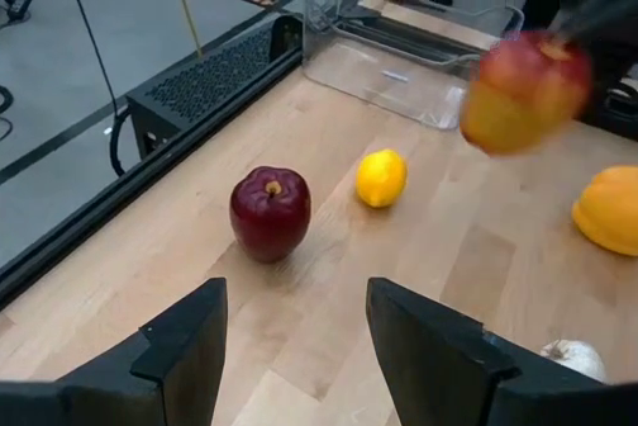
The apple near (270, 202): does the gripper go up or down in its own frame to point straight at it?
down
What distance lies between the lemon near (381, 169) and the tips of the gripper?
33.2 cm
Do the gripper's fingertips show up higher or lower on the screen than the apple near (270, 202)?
lower
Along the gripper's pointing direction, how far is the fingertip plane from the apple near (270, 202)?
21.9 cm
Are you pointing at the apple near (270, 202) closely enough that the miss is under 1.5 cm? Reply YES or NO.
NO
